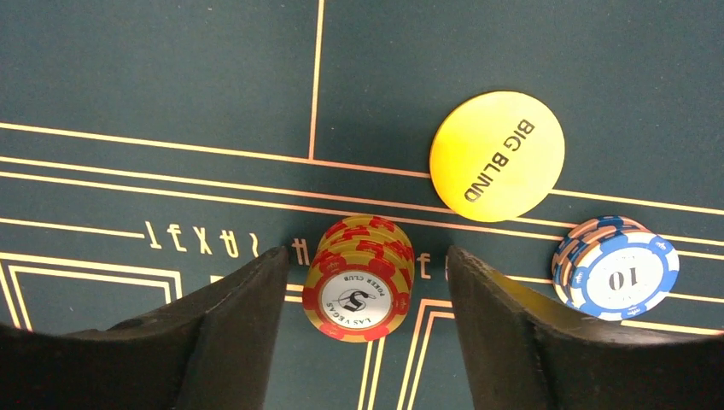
Answer this for the image: the spot at pixel (351,159) closer to the camera than the spot at pixel (409,339)? True or false? True
Is it more than 220 mm from the camera to the spot at pixel (375,143)? True or false? False
Depth to the spot at pixel (15,272), please. Report lengths in millimeters. Leave out the unit. 158
What's the spatial distance between the spot at pixel (478,262) and the spot at pixel (409,339)? Report lengths in millimeters. Leave out the unit. 64
What's the 3D distance the spot at pixel (539,100) to the spot at pixel (236,314)? Report lengths in millimeters. Leave out the unit. 117
What's the range from the camera to the spot at pixel (236,314)? Report lengths in millimeters. Leave out the unit. 93
Distance of the spot at pixel (478,262) from the lens? Report lengths in millimeters. Leave out the unit. 125
Camera-to-spot at pixel (539,100) range? Report lengths in millimeters. Leave out the unit. 127
